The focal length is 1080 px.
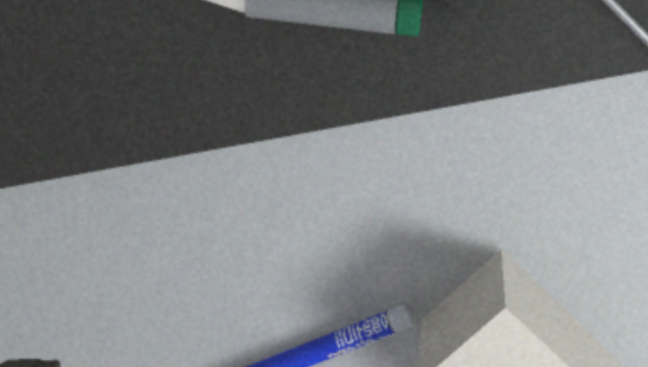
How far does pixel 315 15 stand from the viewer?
402mm

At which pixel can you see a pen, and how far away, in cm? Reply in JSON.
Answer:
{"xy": [315, 352], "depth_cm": 46.1}

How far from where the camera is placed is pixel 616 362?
45.2cm

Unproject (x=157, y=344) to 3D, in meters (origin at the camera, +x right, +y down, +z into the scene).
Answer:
(-0.070, 0.068, 0.479)

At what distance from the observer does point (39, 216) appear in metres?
0.46

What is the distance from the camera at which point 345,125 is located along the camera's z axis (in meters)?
0.43

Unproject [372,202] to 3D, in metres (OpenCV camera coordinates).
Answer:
(0.020, 0.008, 0.444)

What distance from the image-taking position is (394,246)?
45.0 cm

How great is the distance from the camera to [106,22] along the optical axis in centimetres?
42.8

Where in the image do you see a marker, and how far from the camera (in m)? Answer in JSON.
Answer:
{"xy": [315, 4], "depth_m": 0.400}

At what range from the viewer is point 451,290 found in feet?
1.49

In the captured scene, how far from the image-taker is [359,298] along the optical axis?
0.46m
